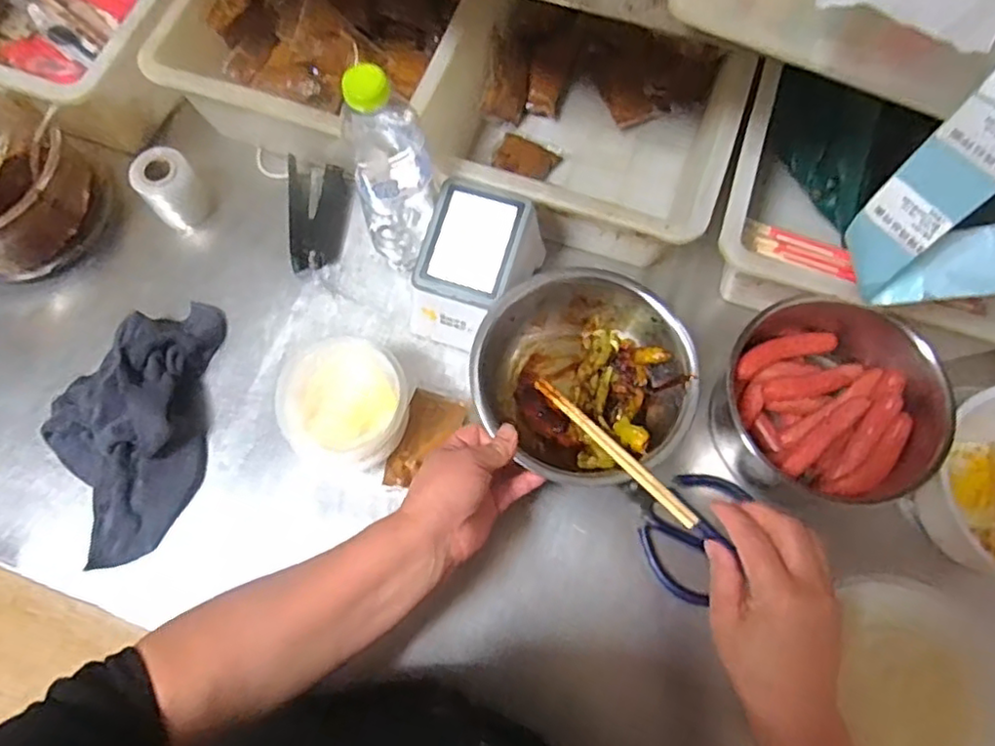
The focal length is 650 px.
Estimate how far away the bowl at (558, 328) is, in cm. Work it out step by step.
Opposite edges: (468, 377), (700, 377)
Physical span ≈ 19.9 cm
Span in pixels = 700 - 468 = 232 px
Depth = focal length * physical span / span in pixels = 650 * 19.9 / 232 = 55.8 cm
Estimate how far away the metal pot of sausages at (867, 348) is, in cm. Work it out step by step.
Opposite edges: (707, 410), (956, 409)
Physical span ≈ 21.2 cm
Span in pixels = sqrt((956 - 707)^2 + (410 - 409)^2) = 249 px
Depth = focal length * physical span / span in pixels = 650 * 21.2 / 249 = 55.3 cm
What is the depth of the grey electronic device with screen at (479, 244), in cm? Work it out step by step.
Opposite edges: (429, 226), (542, 264)
Physical span ≈ 10.8 cm
Span in pixels = sqrt((542 - 429)^2 + (264 - 226)^2) = 119 px
Depth = focal length * physical span / span in pixels = 650 * 10.8 / 119 = 59.0 cm
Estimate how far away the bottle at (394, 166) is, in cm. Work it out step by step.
Opposite edges: (361, 61), (409, 272)
Physical span ≈ 18.6 cm
Span in pixels = sqrt((409 - 361)^2 + (272 - 61)^2) = 216 px
Depth = focal length * physical span / span in pixels = 650 * 18.6 / 216 = 56.0 cm
